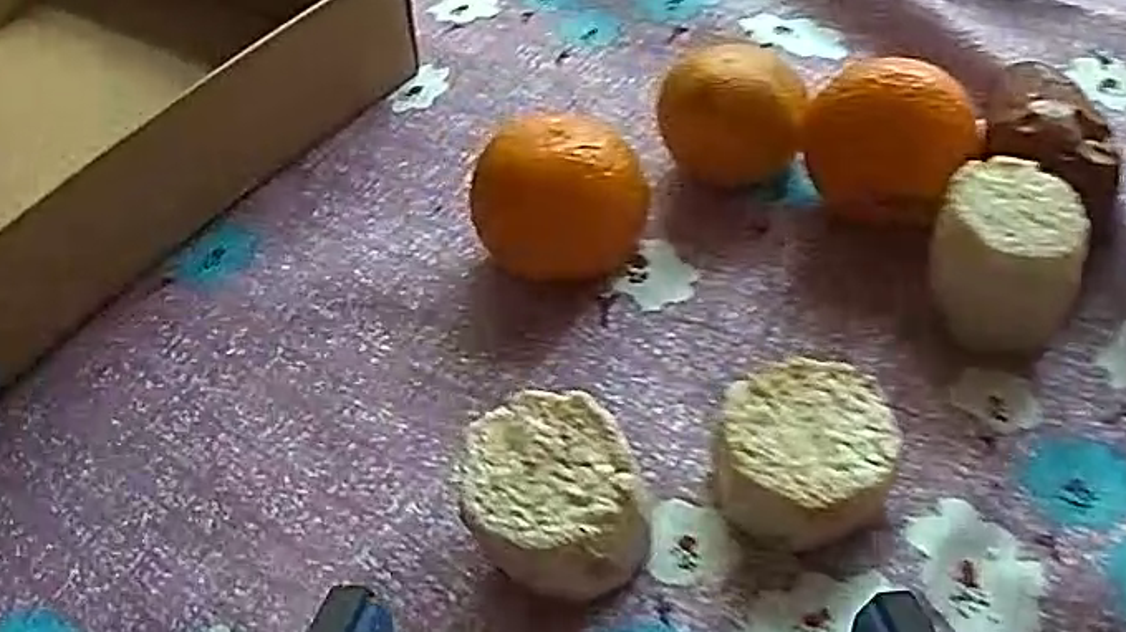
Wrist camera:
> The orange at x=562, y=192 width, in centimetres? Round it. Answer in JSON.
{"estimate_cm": 4}
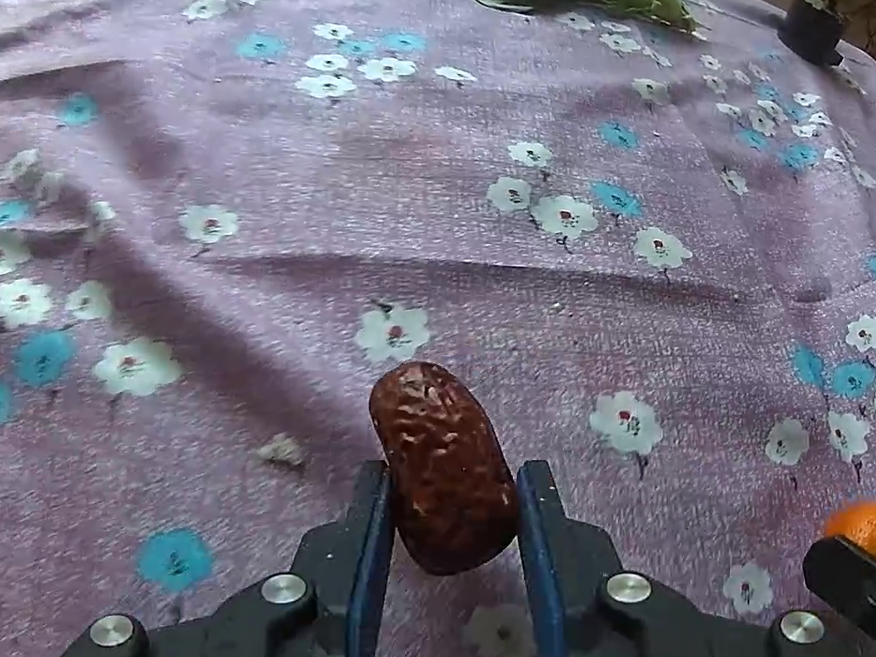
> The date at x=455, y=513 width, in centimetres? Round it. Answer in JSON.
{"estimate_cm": 2}
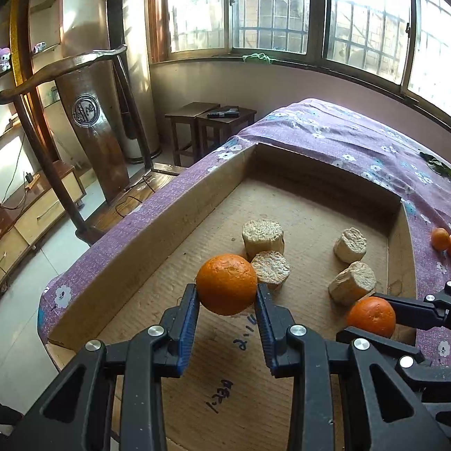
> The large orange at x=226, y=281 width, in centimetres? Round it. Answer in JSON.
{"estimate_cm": 3}
